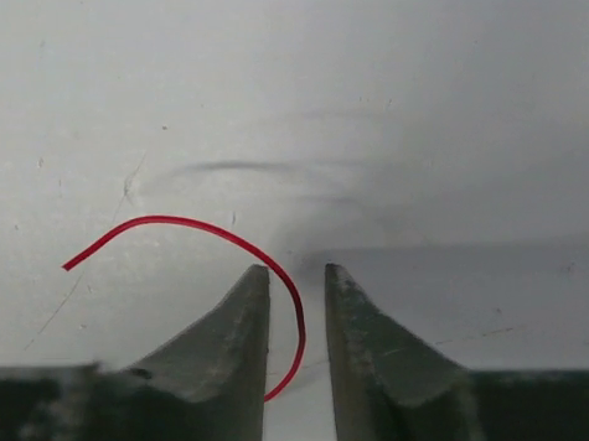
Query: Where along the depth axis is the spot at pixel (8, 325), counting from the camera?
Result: 17.6 centimetres.
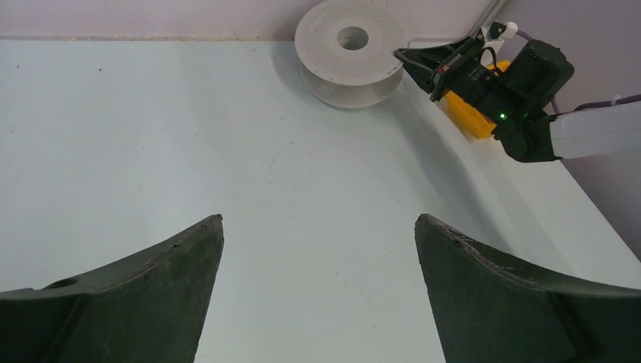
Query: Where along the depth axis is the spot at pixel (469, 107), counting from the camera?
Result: 64.0 centimetres.
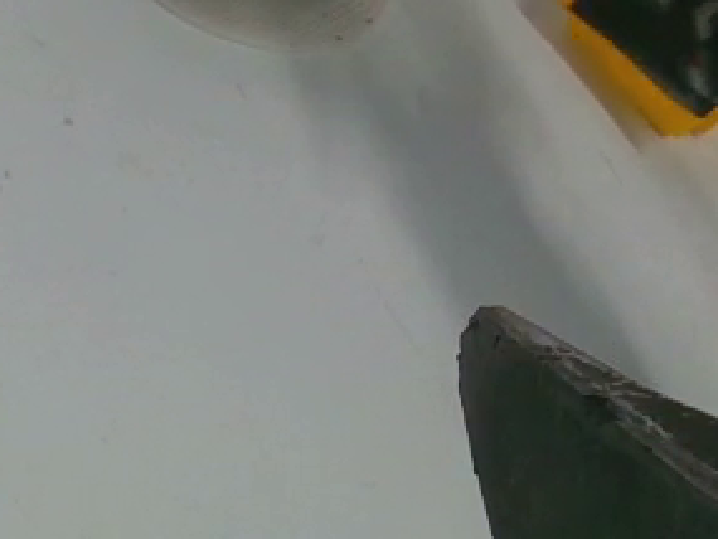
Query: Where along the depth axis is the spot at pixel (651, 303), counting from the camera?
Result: 64.6 centimetres.
